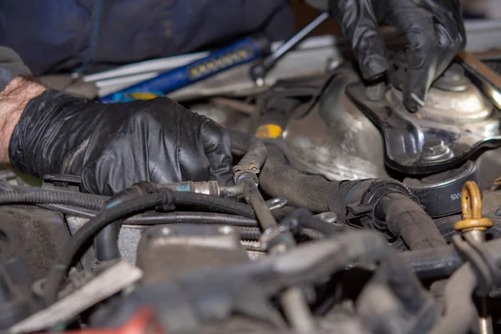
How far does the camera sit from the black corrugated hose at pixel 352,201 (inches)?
Approximately 22.4 inches.
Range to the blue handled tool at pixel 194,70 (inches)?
33.0 inches or so.
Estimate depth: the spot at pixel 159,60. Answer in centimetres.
About 87.9 centimetres from the camera.
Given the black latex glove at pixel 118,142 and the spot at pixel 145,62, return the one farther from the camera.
Probably the spot at pixel 145,62.
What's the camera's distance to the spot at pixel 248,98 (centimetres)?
It's about 83.4 centimetres away.
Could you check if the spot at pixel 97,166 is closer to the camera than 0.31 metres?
no
